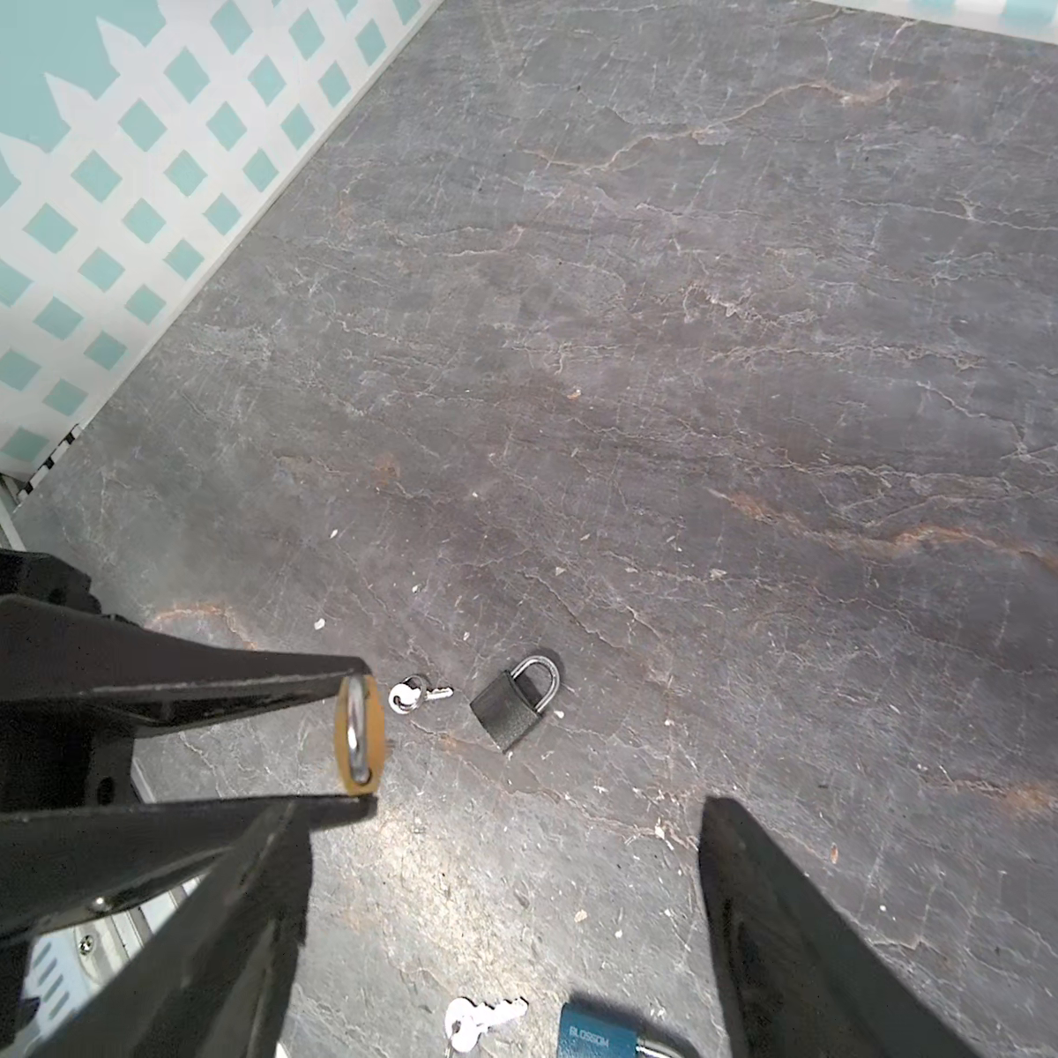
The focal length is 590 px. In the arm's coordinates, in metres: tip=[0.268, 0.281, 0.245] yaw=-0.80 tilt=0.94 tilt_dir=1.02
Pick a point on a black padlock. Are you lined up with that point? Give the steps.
Black padlock: at (510, 706)
Going straight down, the gripper lands at: (646, 809)
Gap right in the picture ≈ -0.067 m
Gap up in the picture ≈ 0.049 m
Picture right, in the arm's axes = (cos(yaw), sin(yaw)) = (cos(-0.80), sin(-0.80)) = (0.697, -0.717)
Picture up, in the arm's axes = (-sin(yaw), cos(yaw)) = (0.717, 0.697)
Move = gap right × picture right + gap up × picture up = -0.067 × (0.697, -0.717) + 0.049 × (0.717, 0.697) = (-0.012, 0.082) m
Goal = tip + move = (0.268, 0.281) + (-0.012, 0.082) = (0.256, 0.363) m
Distance to move = √((-0.012)² + 0.082²) = 0.083 m
Lined up (within 0.02 m)? 0.083 ≥ 0.02, so no
